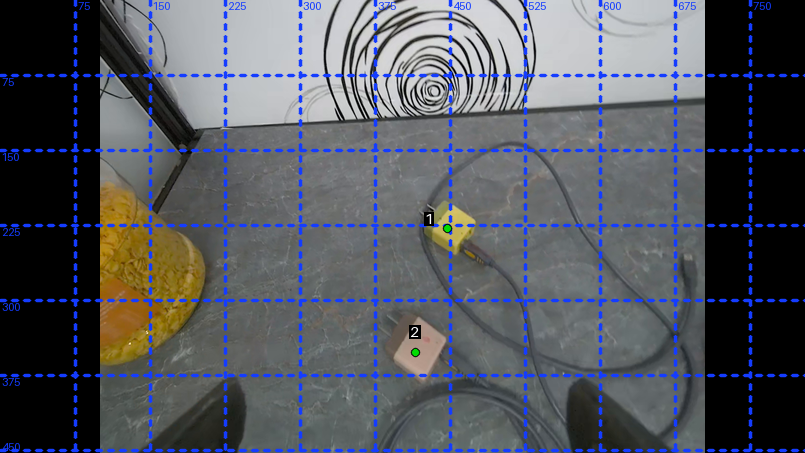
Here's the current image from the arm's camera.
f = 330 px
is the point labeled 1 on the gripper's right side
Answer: yes
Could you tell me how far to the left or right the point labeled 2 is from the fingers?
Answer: 9 millimeters right
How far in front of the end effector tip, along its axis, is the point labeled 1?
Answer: about 250 millimeters
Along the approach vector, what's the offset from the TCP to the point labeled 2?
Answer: about 143 millimeters
